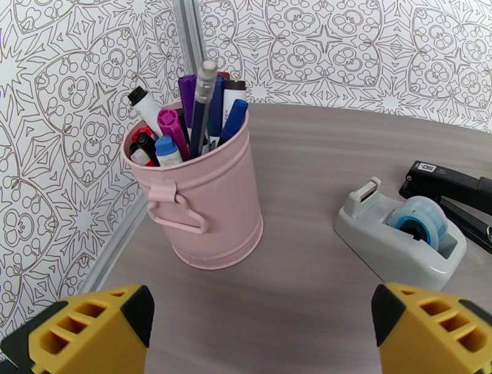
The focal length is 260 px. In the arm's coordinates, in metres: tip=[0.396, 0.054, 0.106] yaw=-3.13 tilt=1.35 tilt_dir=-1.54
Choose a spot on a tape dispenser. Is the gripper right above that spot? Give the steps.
Tape dispenser: at (399, 234)
Where the gripper would land: (269, 354)
Offset right in the picture: about 0.101 m
Offset up in the picture: about 0.065 m
Picture right, in the arm's axes = (cos(yaw), sin(yaw)) = (cos(-3.13), sin(-3.13)) = (-1.000, -0.012)
Picture up, in the arm's axes = (-sin(yaw), cos(yaw)) = (0.012, -1.000)
Move = offset right * picture right + offset up * picture up = 0.101 * (-1.000, -0.012) + 0.065 * (0.012, -1.000) = (-0.100, -0.066) m
New position = tip + move = (0.396, 0.054) + (-0.100, -0.066) = (0.296, -0.012) m
Length of the move = sqrt((-0.100)^2 + (-0.066)^2) = 0.120 m
Lined up (within 0.02 m)? 0.120 >= 0.02, so no
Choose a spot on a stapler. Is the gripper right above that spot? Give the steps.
Stapler: at (452, 185)
Where the gripper would land: (269, 354)
Offset right in the picture: about 0.188 m
Offset up in the picture: about 0.109 m
Picture right, in the arm's axes = (cos(yaw), sin(yaw)) = (cos(-3.13), sin(-3.13)) = (-1.000, -0.012)
Picture up, in the arm's axes = (-sin(yaw), cos(yaw)) = (0.012, -1.000)
Move = offset right * picture right + offset up * picture up = 0.188 * (-1.000, -0.012) + 0.109 * (0.012, -1.000) = (-0.187, -0.111) m
New position = tip + move = (0.396, 0.054) + (-0.187, -0.111) = (0.209, -0.057) m
Length of the move = sqrt((-0.187)^2 + (-0.111)^2) = 0.217 m
Lined up (within 0.02 m)? 0.217 >= 0.02, so no
